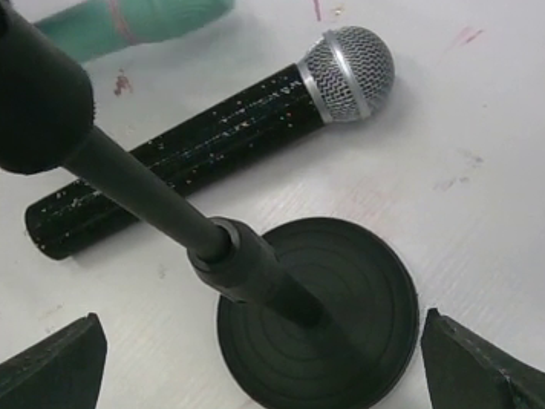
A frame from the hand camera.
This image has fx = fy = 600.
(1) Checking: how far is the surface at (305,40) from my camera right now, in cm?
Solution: Approx. 38.7 cm
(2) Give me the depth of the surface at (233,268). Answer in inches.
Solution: Approx. 7.5 in
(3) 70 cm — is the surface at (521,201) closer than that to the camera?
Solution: Yep
